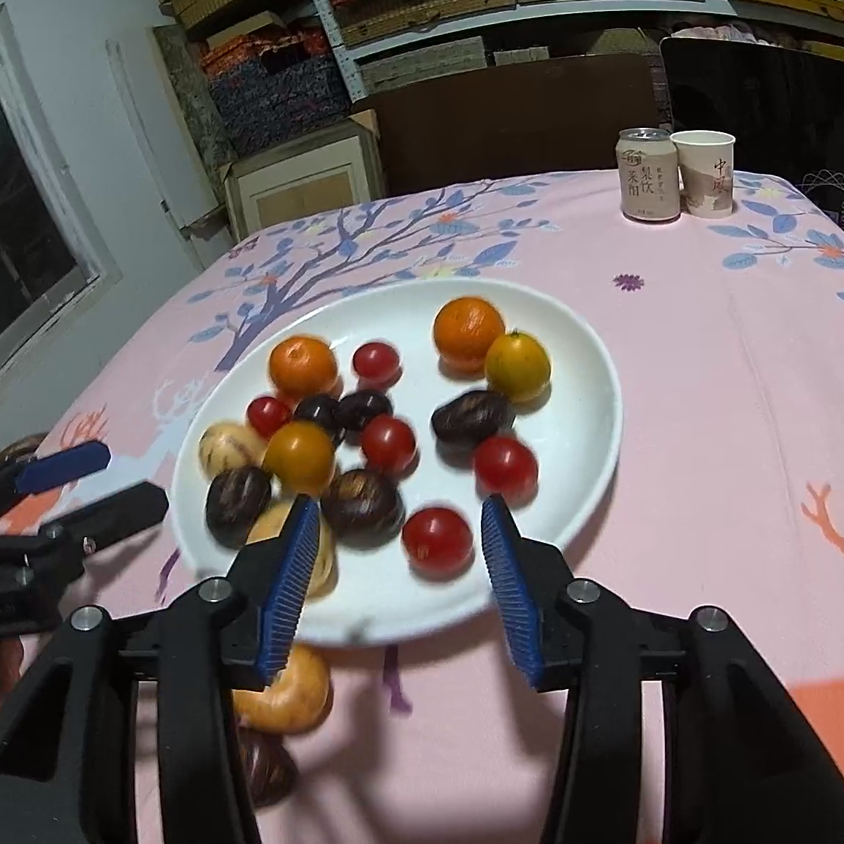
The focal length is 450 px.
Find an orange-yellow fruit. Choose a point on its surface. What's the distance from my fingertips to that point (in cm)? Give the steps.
Where the fingertips would meet: at (406, 516), depth ≈ 12.9 cm
Orange-yellow fruit: at (470, 324), depth ≈ 26.1 cm
Ahead = object depth − fingertip depth = 26.1 − 12.9 = 13.2 cm
Right of the fingertips ≈ 3.9 cm
Down from the fingertips ≈ -7.6 cm
Distance = √(ahead² + right² + down²) = √(13.2² + 3.9² + (-7.6)²) = 15.7 cm
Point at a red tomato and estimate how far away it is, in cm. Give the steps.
Position in the image: (437, 538)
Opposite edges: (408, 557), (468, 527)
Size in pixels = √((468 − 408)² + (557 − 527)²) = 67 px
True size ≈ 2.8 cm
Distance from the camera = focal length × true size / size in pixels = 450 × 2.8 / 67 = 18.8 cm
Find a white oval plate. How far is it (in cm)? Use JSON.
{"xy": [376, 604], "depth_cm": 18.1}
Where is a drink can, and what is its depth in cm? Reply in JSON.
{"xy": [648, 162], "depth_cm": 34.4}
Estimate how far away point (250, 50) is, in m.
1.245
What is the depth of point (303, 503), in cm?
11.5
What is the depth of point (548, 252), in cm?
39.2
